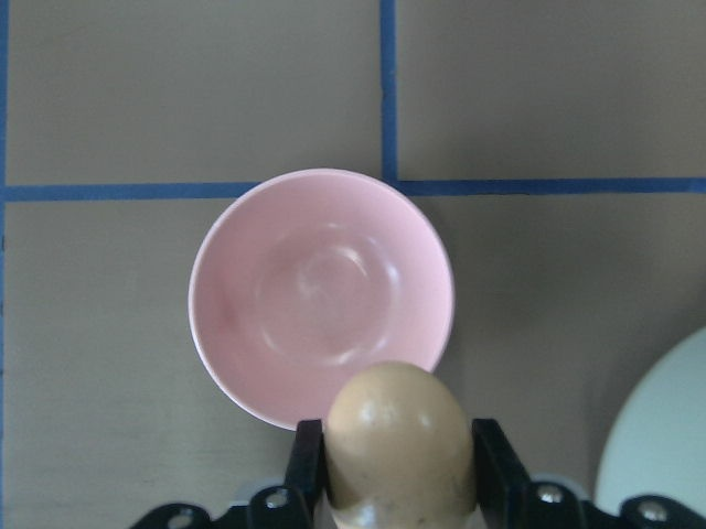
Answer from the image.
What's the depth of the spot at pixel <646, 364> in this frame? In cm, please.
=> 30
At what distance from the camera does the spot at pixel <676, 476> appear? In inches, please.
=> 11
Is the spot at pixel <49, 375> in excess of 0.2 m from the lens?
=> Yes
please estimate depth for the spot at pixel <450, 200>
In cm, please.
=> 30
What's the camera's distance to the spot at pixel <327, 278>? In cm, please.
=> 29
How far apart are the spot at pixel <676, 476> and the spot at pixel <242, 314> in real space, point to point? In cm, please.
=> 26
